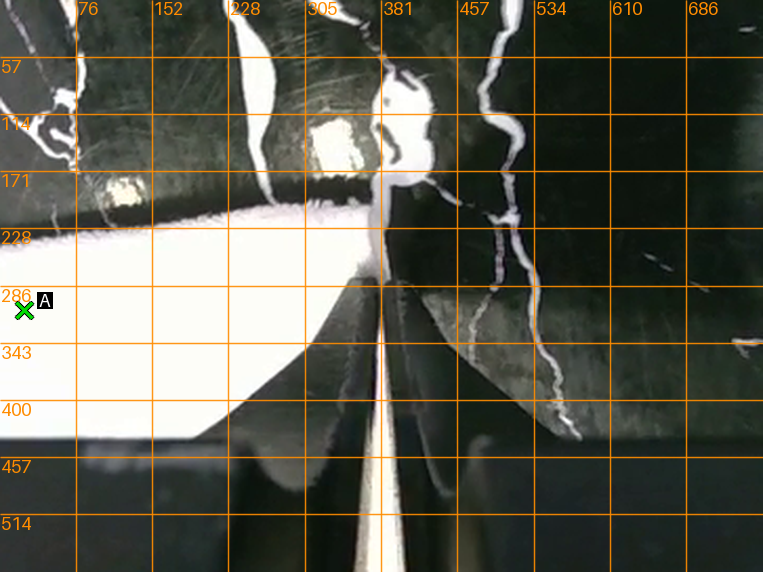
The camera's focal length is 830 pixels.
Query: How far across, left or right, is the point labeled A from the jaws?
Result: Left by 0.080 meters
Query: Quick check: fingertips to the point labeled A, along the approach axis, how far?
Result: 0.017 meters
